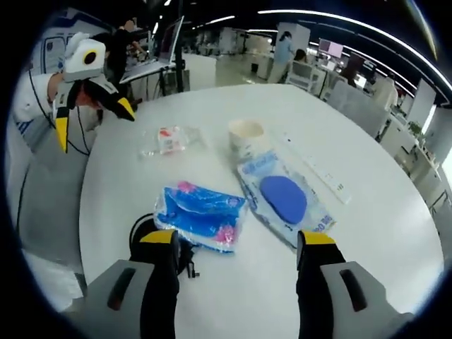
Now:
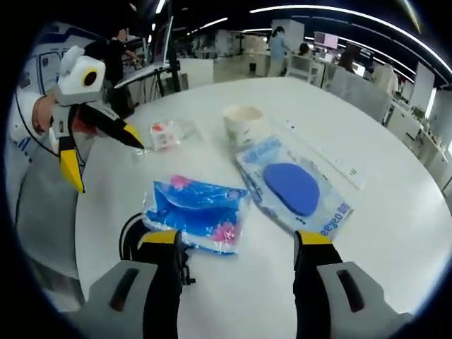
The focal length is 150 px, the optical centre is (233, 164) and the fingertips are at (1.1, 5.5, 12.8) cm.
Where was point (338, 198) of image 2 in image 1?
[323, 211]
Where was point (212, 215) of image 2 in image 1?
[215, 220]
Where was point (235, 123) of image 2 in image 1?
[239, 138]
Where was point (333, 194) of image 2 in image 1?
[319, 208]
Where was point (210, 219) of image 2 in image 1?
[213, 223]
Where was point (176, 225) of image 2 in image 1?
[183, 226]
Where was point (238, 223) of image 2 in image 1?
[237, 227]
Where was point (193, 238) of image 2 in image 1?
[199, 238]
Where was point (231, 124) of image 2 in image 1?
[235, 139]
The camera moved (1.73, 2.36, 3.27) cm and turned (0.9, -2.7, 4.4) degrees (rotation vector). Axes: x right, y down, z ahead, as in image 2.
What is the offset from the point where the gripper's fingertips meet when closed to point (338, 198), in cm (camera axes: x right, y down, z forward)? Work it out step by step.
In image 1: (323, 211)
Lens distortion: large, but it has little effect on this depth
Without the rotation = (323, 211) rotated by (-0.9, 2.7, -4.4) degrees = (337, 208)
Disparity in y = 208 − 198 = 10 px
Pixels from centre = 208 − 164 = 44 px
Depth = (focal length × move down − pixels from centre × move ahead) / disparity = (150 × 2.36 − 44 × 3.27) / 10 = (354 − 143.88) / 10 = 210.12 / 10 = 21.0 cm
Right of the camera ≈ 18.3 cm
Down from the camera ≈ 5.8 cm
From the fingertips = (right, down, depth) − fingertips = (18.3, 5.8, 21.0) − (1.1, 5.5, 12.8) = (17.2, 0.3, 8.2) cm
If I closed now, would that point be between the fingertips? no
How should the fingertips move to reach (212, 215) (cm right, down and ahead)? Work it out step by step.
In image 1: (215, 220)
Lens distortion: too large to triangulate
Estimated depth ≈ 18.5 cm
Right of the camera ≈ -2.8 cm
Down from the camera ≈ 6.6 cm
From the fingertips = (right, down, depth) − fingertips = (-2.8, 6.6, 18.5) − (1.1, 5.5, 12.8) = (-3.9, 1.1, 5.7) cm
If I closed now, would that point be between the fingertips? no
